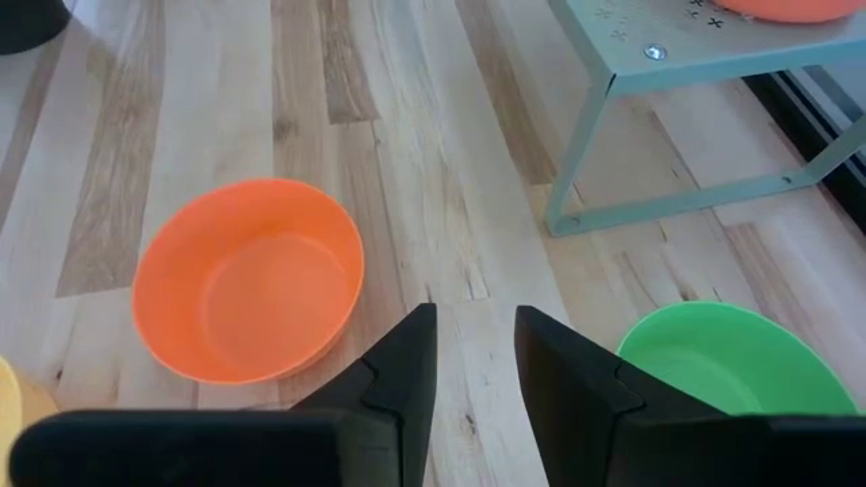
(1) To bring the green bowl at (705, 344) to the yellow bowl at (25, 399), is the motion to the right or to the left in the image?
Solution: Left.
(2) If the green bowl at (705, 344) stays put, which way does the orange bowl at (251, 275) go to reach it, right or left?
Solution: Right.
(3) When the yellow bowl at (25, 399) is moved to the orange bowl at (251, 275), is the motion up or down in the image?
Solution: Up.
